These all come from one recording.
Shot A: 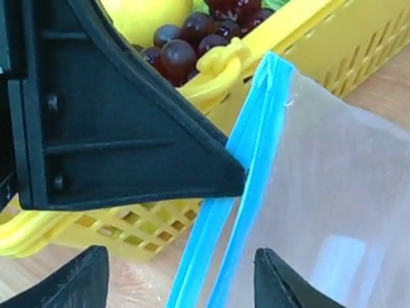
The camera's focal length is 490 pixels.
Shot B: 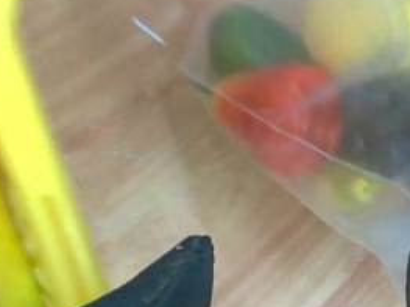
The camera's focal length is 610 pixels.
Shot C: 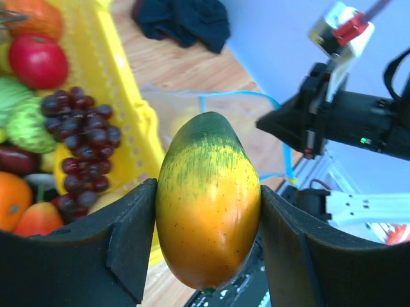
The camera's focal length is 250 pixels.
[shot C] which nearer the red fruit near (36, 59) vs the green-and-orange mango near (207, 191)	the green-and-orange mango
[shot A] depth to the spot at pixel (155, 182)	7.6 in
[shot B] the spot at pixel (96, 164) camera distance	16.4 in
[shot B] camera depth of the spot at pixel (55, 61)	16.8 in
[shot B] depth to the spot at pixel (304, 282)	16.5 in
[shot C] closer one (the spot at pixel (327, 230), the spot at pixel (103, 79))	the spot at pixel (327, 230)
